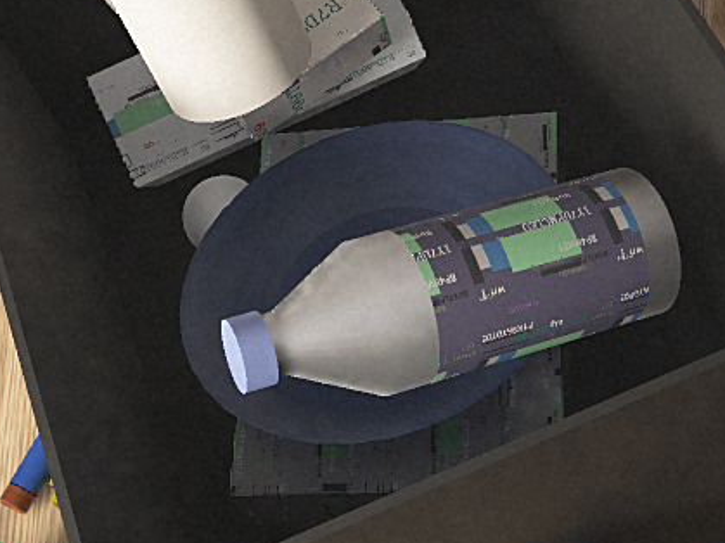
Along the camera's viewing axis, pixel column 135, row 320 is 81.4 cm out.
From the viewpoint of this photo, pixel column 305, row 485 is 68.5 cm away.
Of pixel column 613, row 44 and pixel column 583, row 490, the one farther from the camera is pixel column 613, row 44.
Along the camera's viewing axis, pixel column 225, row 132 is 75.7 cm out.
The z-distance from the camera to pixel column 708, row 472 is 58.8 cm.
